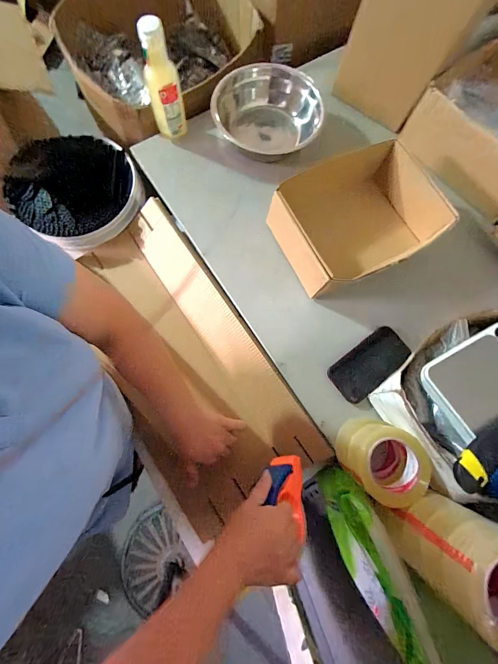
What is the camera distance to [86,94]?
637 millimetres

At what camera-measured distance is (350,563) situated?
0.543 metres

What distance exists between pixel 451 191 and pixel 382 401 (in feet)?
1.740

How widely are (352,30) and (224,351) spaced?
797mm

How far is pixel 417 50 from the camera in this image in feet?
2.003

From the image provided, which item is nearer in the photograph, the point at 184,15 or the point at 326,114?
the point at 326,114

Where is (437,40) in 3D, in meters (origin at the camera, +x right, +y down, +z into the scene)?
(0.411, -0.642, 0.579)

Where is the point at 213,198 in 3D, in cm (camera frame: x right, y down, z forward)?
(-8.6, -31.8, 62.9)

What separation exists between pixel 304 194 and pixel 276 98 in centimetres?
30.9

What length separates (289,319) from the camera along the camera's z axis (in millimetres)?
547

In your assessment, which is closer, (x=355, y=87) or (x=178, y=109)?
(x=178, y=109)

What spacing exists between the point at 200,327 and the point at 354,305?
32.7cm

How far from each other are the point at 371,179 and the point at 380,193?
34 millimetres

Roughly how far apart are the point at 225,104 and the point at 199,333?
1.826 ft

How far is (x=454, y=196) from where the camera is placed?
25.56 inches

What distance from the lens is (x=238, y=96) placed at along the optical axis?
0.623 m

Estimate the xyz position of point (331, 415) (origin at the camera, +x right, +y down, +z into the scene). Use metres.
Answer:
(0.151, 0.153, 0.528)

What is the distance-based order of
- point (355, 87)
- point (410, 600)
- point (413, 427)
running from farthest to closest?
point (355, 87)
point (413, 427)
point (410, 600)

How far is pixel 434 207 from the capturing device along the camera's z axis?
55.0cm

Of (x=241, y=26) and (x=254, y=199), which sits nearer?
(x=254, y=199)

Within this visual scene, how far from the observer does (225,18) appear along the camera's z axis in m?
0.761

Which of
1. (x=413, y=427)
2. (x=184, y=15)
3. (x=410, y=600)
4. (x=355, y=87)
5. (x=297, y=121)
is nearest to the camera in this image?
(x=410, y=600)

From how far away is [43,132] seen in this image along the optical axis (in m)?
0.648
